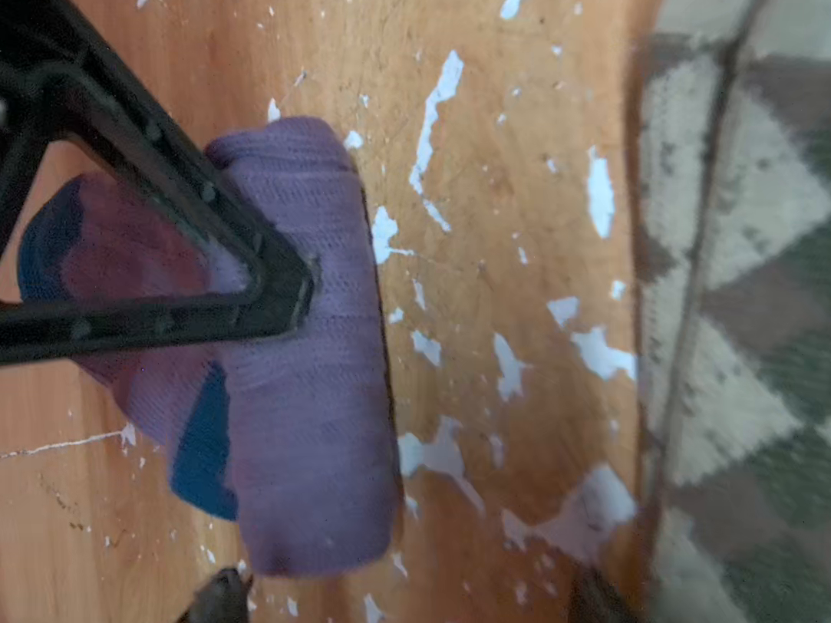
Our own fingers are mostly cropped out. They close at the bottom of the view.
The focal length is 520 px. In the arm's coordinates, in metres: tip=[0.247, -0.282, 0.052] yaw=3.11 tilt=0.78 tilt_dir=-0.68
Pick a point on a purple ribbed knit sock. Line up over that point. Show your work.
Purple ribbed knit sock: pixel (312, 464)
Where the gripper would land: (490, 523)
Error right in the image ≈ -0.030 m
Error up in the image ≈ 0.015 m
Image right, in the arm's axes = (cos(yaw), sin(yaw)) = (cos(3.11), sin(3.11)) = (-1.000, 0.032)
Image up, in the arm's axes = (-sin(yaw), cos(yaw)) = (-0.032, -1.000)
Move = error right × image right + error up × image up = -0.030 × (-1.000, 0.032) + 0.015 × (-0.032, -1.000) = (0.030, -0.016) m
New position = tip + move = (0.247, -0.282) + (0.030, -0.016) = (0.277, -0.298) m
Length of the move = √(0.030² + (-0.016)²) = 0.034 m
Lined up before the move (within 0.02 m)? 0.034 ≥ 0.02, so no
